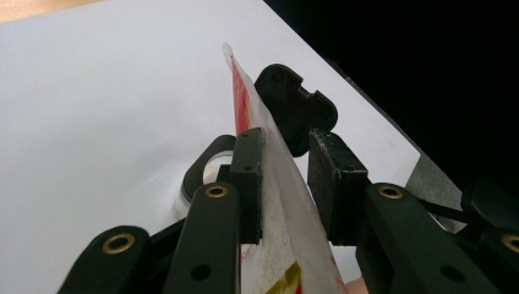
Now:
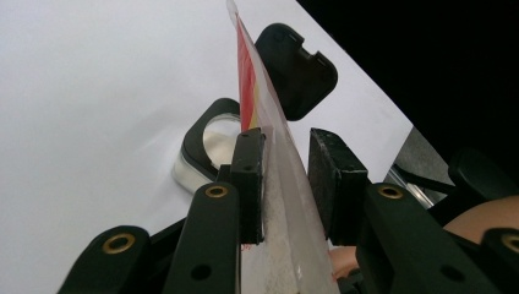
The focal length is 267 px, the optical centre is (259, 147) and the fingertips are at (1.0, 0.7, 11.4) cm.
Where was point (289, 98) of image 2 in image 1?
[290, 135]
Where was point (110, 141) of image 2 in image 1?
[113, 177]
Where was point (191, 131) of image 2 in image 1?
[191, 170]
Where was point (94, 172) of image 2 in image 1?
[95, 209]
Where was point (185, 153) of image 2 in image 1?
[185, 192]
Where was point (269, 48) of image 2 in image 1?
[269, 87]
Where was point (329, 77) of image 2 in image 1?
[329, 115]
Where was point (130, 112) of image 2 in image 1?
[133, 148]
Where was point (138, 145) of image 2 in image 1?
[140, 181]
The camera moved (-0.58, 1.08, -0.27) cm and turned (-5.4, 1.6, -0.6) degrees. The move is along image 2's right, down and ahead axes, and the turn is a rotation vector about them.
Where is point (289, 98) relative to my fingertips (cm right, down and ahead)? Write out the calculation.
Same point in image 1: (290, 135)
Lens distortion: small
Without the rotation = (290, 135) rotated by (5.4, -1.6, 0.6) degrees = (283, 110)
Parallax in y = 110 - 98 = 12 px
Pixels from centre = 110 - 147 = -37 px
Depth = (focal length × move down - pixels from centre × move ahead) / parallax = (267 × 1.08 - (-37) × (-0.27)) / 12 = (288.36 - 9.99) / 12 = 278.37 / 12 = 23.2 cm
Right of the camera = (x - centre x) × depth / focal length = (289 - 259) × 23.2 / 267 = 2.6 cm
Down from the camera = (y - centre y) × depth / focal length = (98 - 147) × 23.2 / 267 = -4.3 cm
From the fingertips = (right, down, depth) - fingertips = (2.6, -4.3, 23.2) - (1.0, 0.7, 11.4) = (1.6, -5.0, 11.8) cm
Between the fingers? no
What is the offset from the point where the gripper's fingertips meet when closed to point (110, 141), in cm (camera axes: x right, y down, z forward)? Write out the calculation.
Same point in image 1: (113, 177)
Lens distortion: small
Without the rotation = (113, 177) rotated by (5.4, -1.6, 0.6) degrees = (104, 150)
Parallax in y = 150 - 141 = 9 px, too small to triangulate
Depth by eye ≈ 27.0 cm
Right of the camera = (x - centre x) × depth / focal length = (110 - 259) × 27.0 / 267 = -15.1 cm
Down from the camera = (y - centre y) × depth / focal length = (141 - 147) × 27.0 / 267 = -0.6 cm
From the fingertips = (right, down, depth) - fingertips = (-15.1, -0.6, 27.0) - (1.0, 0.7, 11.4) = (-16.1, -1.3, 15.6) cm
Between the fingers? no
